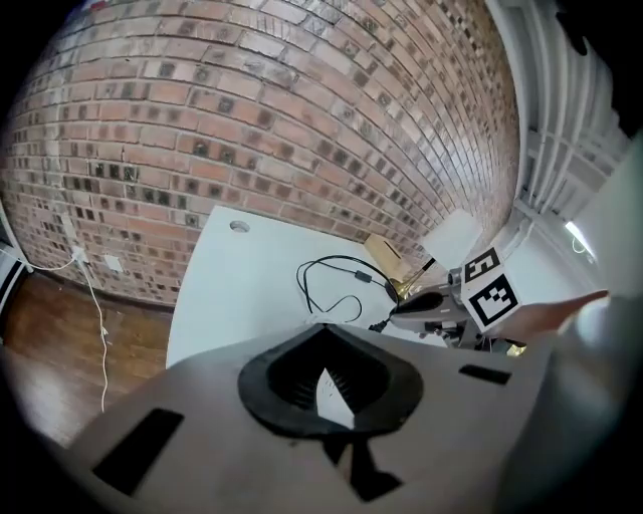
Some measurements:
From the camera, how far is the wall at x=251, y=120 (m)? 0.300
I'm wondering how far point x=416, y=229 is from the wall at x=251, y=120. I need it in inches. 38.3
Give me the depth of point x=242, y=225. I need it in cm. 41.1
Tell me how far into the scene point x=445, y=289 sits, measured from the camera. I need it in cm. 20.6
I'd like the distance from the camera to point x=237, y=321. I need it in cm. 22.1
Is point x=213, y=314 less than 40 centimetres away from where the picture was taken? yes
